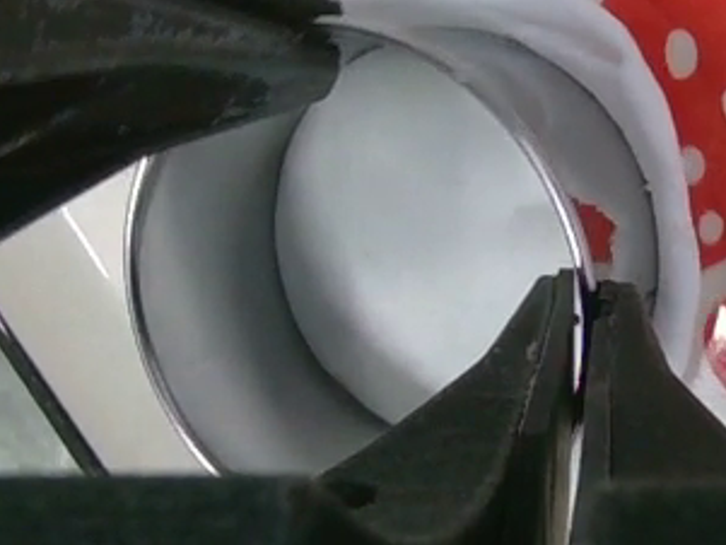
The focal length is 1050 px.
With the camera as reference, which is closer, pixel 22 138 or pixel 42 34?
pixel 42 34

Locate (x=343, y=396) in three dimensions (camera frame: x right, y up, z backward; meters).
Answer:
(-0.002, -0.022, -0.198)

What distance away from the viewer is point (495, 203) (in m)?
0.173

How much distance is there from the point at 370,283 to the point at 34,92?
74 millimetres

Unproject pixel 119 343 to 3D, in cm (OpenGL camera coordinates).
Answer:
(-5.0, -1.4, -24.6)

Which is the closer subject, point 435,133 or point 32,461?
point 435,133

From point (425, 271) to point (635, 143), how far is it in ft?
0.143

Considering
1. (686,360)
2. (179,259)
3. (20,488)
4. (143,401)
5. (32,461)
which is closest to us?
(20,488)

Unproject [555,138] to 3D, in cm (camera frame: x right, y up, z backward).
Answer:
(3.0, 2.1, -16.0)

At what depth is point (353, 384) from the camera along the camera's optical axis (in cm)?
19.7

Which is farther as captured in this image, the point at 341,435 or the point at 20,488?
the point at 341,435

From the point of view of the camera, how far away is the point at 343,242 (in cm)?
19.1

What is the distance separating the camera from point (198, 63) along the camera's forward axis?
5.38 inches

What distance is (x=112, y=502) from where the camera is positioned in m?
0.037

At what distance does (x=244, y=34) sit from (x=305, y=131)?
51 mm

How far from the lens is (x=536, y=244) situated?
171 mm

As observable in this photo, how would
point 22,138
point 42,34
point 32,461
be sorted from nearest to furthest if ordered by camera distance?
point 42,34 < point 22,138 < point 32,461

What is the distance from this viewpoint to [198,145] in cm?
17.9

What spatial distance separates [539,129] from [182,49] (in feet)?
0.179

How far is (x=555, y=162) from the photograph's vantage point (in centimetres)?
15.8

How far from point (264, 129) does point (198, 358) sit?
0.040m

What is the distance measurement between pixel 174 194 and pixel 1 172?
0.129 ft

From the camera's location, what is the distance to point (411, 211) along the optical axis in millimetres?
182
